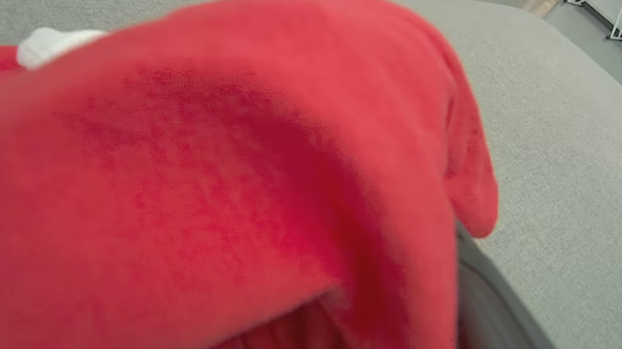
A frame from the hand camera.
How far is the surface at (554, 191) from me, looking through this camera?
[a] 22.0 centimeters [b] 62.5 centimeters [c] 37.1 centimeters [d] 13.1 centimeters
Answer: c
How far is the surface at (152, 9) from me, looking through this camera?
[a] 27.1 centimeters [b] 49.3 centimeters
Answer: a
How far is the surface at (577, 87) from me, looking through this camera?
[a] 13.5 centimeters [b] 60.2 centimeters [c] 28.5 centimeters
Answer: b
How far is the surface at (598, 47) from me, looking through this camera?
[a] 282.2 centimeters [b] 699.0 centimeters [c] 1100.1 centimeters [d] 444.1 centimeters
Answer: a
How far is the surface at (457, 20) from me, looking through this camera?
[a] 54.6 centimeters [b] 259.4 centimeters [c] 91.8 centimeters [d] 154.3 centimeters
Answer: a
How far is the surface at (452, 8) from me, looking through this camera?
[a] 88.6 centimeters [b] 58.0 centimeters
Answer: b
